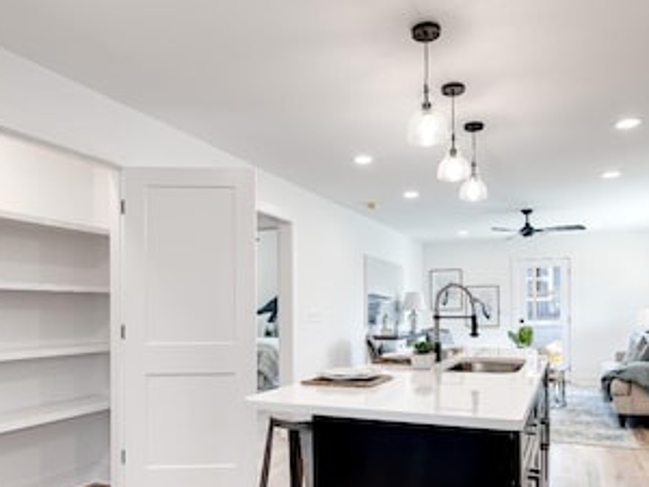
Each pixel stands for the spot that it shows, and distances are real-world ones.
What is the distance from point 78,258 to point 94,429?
122 centimetres

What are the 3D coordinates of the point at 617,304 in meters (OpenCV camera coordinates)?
(4.78, 1.01, 8.20)

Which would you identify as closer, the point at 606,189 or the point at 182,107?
the point at 182,107

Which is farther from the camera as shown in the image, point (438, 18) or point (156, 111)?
point (156, 111)

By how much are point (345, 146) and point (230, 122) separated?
876mm

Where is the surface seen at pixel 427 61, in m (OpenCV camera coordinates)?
(0.52, -0.86, 2.72)

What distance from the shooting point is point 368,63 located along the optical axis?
2.78 m

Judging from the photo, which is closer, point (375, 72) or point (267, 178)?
point (375, 72)

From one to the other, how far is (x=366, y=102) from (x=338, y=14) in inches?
37.2

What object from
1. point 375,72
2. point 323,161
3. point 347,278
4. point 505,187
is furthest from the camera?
point 347,278

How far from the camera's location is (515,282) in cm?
901

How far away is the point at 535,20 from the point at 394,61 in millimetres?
682

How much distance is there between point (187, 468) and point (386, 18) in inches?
104

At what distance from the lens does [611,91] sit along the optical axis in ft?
9.95

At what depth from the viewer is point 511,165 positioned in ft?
15.0

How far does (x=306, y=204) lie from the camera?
18.3ft

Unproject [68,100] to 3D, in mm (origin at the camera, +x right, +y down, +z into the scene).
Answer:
(-1332, -719, 3079)

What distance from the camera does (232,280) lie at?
3.25 metres

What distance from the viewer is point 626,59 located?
8.71 feet

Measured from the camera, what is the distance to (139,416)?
3165 millimetres

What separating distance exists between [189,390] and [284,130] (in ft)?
6.02

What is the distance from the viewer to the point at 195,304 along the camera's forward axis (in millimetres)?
3261

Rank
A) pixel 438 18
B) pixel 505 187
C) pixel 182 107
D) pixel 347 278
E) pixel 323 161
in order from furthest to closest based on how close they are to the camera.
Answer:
1. pixel 347 278
2. pixel 505 187
3. pixel 323 161
4. pixel 182 107
5. pixel 438 18
